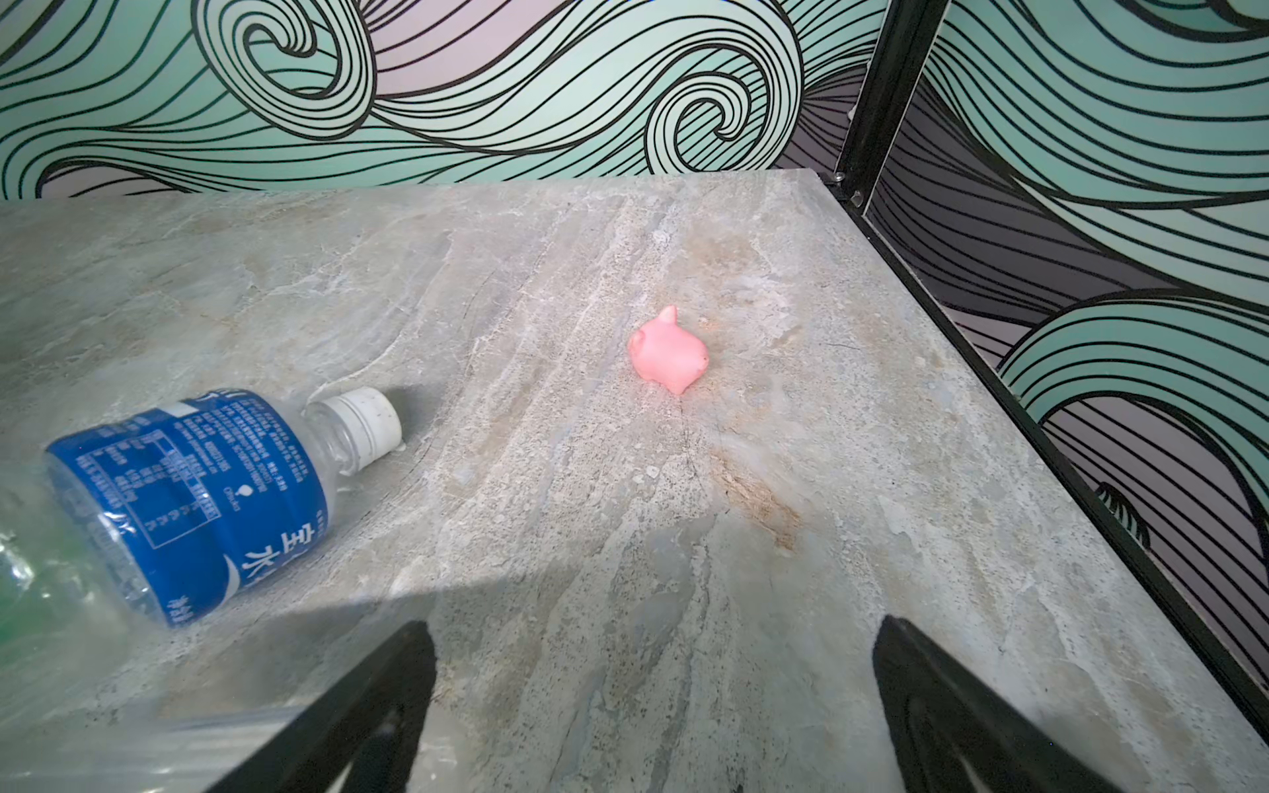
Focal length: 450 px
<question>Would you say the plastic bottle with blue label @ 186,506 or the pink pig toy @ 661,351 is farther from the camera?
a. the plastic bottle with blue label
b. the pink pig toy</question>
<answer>b</answer>
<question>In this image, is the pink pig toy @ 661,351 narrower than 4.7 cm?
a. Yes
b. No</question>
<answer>a</answer>
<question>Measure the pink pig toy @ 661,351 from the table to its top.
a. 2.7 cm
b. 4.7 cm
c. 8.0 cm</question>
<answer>a</answer>
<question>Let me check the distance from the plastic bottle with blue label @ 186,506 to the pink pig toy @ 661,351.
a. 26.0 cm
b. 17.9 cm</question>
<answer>b</answer>
